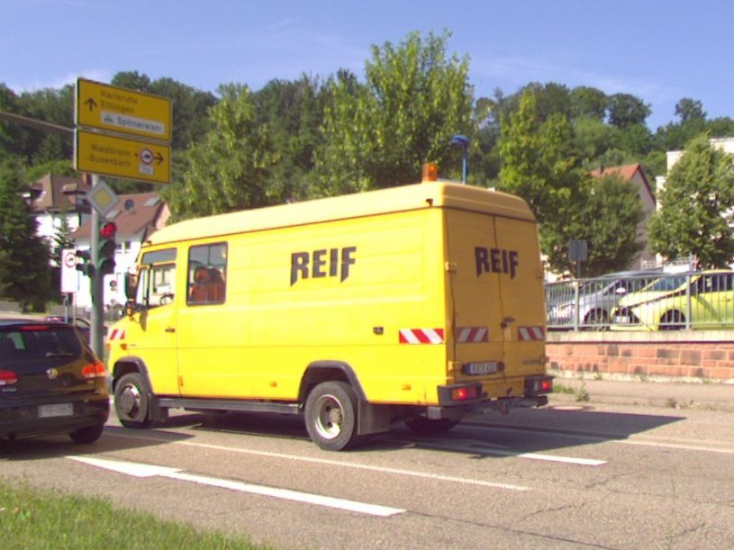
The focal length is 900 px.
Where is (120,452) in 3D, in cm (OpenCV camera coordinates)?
(-273, 192, 1016)

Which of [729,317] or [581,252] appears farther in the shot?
[581,252]

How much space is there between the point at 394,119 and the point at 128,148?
651 centimetres

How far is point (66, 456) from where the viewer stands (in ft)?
32.4

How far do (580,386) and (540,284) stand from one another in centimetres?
605

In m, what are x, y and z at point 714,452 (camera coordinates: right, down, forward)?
(3.59, 1.77, 9.01)

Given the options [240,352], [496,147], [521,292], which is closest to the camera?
[521,292]

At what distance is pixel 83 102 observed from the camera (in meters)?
19.5

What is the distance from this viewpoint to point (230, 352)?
1081cm

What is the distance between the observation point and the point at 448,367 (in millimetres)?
8794

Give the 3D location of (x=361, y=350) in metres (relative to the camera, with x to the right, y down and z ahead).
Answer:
(-0.04, 0.78, 9.45)

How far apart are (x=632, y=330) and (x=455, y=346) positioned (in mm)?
10117

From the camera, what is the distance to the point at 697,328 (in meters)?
17.8

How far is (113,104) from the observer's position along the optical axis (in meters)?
20.0

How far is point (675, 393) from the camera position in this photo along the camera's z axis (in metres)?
14.0

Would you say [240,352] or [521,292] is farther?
[240,352]

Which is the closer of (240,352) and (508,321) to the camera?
(508,321)

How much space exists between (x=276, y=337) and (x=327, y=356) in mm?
810

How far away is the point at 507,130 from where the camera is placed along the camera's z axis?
2695cm

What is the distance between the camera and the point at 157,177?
20693 mm

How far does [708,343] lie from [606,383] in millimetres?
2075

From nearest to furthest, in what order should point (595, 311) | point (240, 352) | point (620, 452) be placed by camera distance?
point (620, 452) < point (240, 352) < point (595, 311)

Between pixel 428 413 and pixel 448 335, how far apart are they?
1.16 metres
